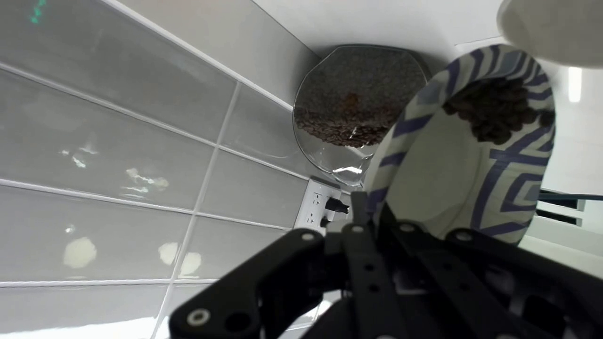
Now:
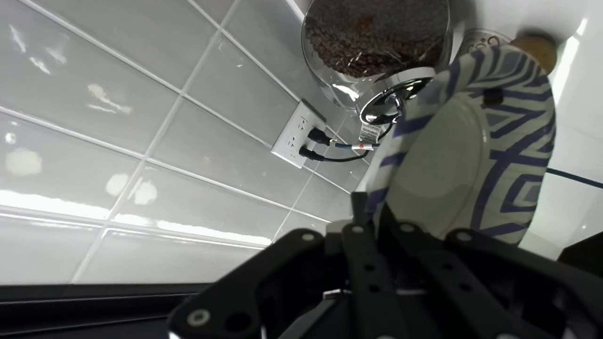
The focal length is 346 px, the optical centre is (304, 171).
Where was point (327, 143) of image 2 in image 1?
[345, 211]
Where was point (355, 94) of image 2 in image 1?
[357, 173]
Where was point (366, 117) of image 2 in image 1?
hidden
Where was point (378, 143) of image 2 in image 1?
hidden
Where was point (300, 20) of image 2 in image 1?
[290, 110]
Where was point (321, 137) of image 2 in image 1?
[338, 206]
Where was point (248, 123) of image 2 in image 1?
[263, 215]
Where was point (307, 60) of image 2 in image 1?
[304, 150]
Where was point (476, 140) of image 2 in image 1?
hidden
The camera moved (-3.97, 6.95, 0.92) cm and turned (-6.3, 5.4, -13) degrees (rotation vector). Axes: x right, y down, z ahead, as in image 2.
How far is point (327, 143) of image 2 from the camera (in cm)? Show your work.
Same point in image 1: (345, 211)
Lens distortion: small
Corrected for the turn = (345, 211) rotated by (6.3, -5.4, 13) degrees = (307, 177)
Shift in y = 177 - 143 = 34 px
Pixels from centre = 177 - 171 = 6 px
Depth = (focal length * move down - pixels from centre * move ahead) / shift = (346 * 6.95 - 6 * 0.92) / 34 = (2404.7 - 5.52) / 34 = 2399.18 / 34 = 70.6 cm
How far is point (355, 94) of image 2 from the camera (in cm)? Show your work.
Same point in image 1: (357, 173)
Lens distortion: small
Corrected for the turn = (357, 173) rotated by (6.3, -5.4, 13) degrees = (327, 143)
Shift in y = 143 - 94 = 49 px
Pixels from centre = 143 - 171 = -28 px
Depth = (focal length * move down - pixels from centre * move ahead) / shift = (346 * 6.95 - (-28) * 0.92) / 49 = (2404.7 - (-25.76)) / 49 = 2430.46 / 49 = 49.6 cm
